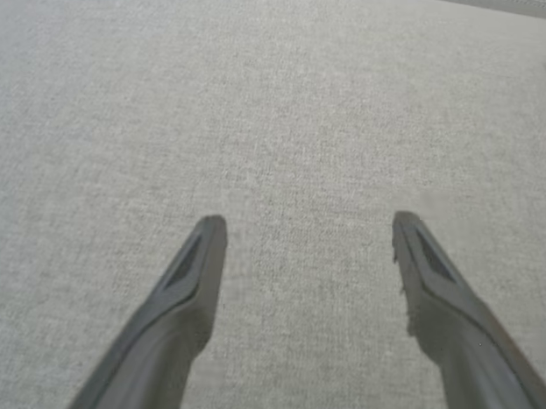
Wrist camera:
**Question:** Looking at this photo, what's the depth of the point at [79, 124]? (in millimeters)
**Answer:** 219

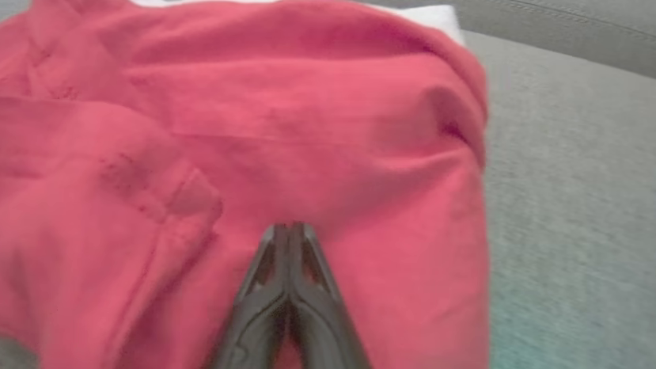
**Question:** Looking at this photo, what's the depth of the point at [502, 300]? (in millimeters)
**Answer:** 123

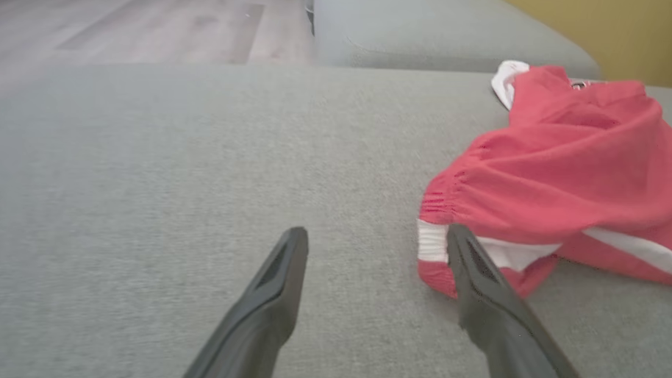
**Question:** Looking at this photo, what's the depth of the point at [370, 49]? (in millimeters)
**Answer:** 657

